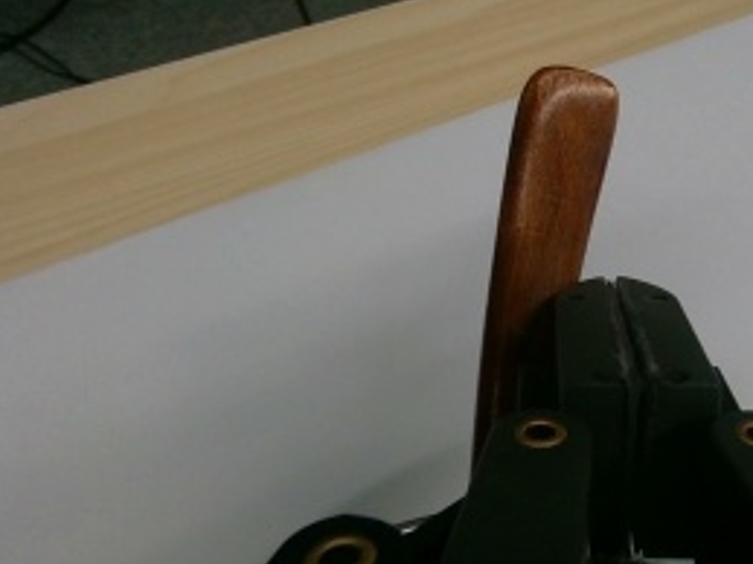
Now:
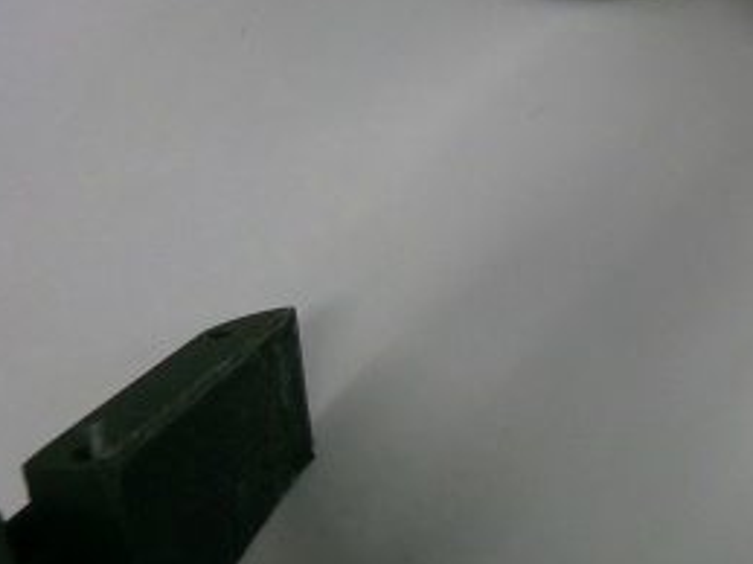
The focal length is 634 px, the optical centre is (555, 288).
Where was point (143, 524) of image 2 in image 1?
on the gripper
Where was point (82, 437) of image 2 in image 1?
on the gripper
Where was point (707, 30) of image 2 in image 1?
out of view
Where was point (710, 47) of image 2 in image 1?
out of view
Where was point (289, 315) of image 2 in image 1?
on the gripper
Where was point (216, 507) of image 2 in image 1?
on the gripper
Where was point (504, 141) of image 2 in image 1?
out of view
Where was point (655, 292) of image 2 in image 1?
out of view
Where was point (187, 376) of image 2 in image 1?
on the gripper
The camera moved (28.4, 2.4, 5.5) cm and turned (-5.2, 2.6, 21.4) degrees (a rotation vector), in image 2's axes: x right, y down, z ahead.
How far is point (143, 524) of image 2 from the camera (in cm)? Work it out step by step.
Same point in image 1: it moves with the camera, so can't triangulate
Depth ≈ 5.5 cm
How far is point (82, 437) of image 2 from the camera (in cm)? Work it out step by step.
Same point in image 1: it moves with the camera, so can't triangulate
Depth ≈ 5.5 cm
